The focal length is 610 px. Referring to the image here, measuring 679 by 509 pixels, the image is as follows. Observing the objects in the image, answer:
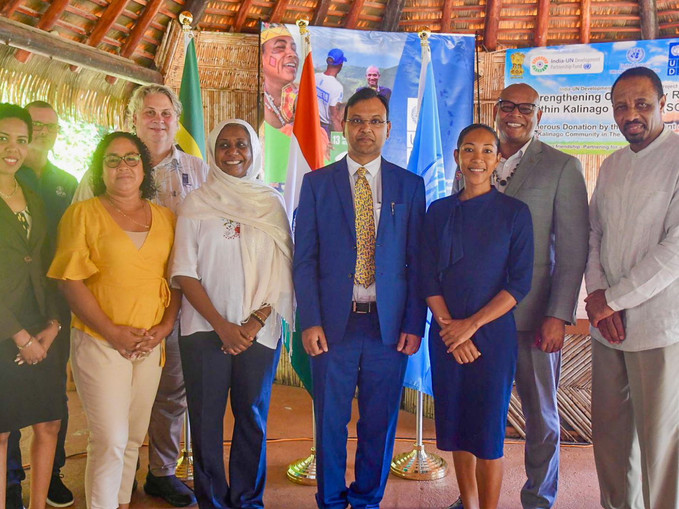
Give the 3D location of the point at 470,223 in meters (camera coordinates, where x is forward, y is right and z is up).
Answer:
(2.44, 0.52, 0.12)

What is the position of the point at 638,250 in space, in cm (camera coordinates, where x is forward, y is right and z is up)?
(240, 118, 2)

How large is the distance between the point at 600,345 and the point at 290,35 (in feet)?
12.8

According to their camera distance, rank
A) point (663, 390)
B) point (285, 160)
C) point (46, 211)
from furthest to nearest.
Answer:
1. point (285, 160)
2. point (46, 211)
3. point (663, 390)

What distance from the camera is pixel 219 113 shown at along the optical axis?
552cm

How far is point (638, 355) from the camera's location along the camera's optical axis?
7.81 feet

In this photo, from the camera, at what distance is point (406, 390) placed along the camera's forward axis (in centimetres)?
473

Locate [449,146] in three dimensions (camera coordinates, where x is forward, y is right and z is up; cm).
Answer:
(546, 98, 97)

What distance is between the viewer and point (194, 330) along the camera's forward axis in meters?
2.49

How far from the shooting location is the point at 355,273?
2.51 m

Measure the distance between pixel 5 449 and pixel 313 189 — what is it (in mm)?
1598

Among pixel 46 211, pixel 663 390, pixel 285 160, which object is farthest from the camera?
pixel 285 160

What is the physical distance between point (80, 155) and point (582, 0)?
510cm

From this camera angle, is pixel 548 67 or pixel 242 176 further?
pixel 548 67

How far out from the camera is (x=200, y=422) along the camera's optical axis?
251 cm

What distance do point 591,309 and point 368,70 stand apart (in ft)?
11.8

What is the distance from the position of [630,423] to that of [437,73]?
3.84 m

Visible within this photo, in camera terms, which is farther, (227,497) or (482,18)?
(482,18)

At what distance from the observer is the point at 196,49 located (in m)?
5.40

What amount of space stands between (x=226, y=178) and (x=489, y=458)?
5.12 feet

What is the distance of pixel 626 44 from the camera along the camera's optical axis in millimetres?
5540

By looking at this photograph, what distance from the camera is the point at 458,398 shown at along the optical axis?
2.45 m

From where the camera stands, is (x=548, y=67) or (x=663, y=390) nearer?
(x=663, y=390)
